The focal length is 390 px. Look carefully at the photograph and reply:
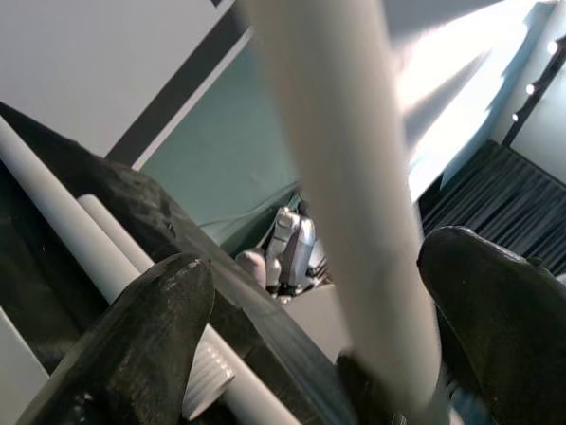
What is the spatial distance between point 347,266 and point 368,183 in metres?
0.02

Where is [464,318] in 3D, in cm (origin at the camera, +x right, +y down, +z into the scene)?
(3.9, 2.3, 8.3)

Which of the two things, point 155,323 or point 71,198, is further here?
point 71,198

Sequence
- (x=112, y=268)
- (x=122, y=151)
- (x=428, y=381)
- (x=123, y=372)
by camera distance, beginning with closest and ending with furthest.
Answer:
(x=123, y=372), (x=428, y=381), (x=112, y=268), (x=122, y=151)

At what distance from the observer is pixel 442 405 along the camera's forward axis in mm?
127

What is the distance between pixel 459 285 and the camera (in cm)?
8.4

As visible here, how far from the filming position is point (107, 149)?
2.590 ft

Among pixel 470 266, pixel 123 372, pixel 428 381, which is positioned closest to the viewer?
pixel 123 372

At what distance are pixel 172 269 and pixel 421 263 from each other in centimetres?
6.1

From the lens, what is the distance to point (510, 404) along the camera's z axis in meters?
0.07

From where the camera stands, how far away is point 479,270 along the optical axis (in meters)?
0.08

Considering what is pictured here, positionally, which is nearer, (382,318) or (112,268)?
(382,318)

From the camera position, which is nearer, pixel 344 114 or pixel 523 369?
pixel 523 369

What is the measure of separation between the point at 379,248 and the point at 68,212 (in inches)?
12.26

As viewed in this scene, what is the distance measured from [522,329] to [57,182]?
15.02 inches

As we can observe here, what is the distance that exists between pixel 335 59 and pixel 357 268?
53 millimetres

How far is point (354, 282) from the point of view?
0.347 ft

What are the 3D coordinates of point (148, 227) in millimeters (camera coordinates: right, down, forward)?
(-165, 18, 480)

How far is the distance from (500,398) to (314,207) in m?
0.06

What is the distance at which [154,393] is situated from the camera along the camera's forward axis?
2.54 inches

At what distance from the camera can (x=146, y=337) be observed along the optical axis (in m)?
0.07

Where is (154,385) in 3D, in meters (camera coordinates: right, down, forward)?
(-0.022, 0.029, 0.065)

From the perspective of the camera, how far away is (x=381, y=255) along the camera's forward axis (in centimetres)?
10.1
